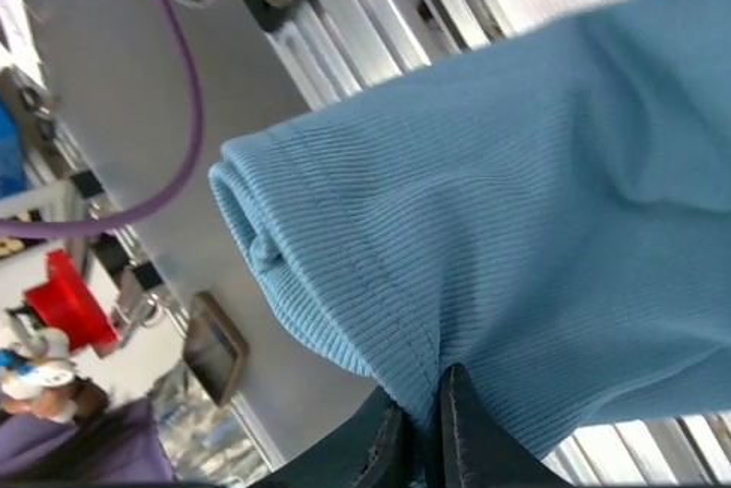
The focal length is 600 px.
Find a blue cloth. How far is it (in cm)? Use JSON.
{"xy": [646, 207], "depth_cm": 17.3}
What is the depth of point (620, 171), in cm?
16.9
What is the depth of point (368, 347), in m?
0.117
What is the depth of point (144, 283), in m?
0.660
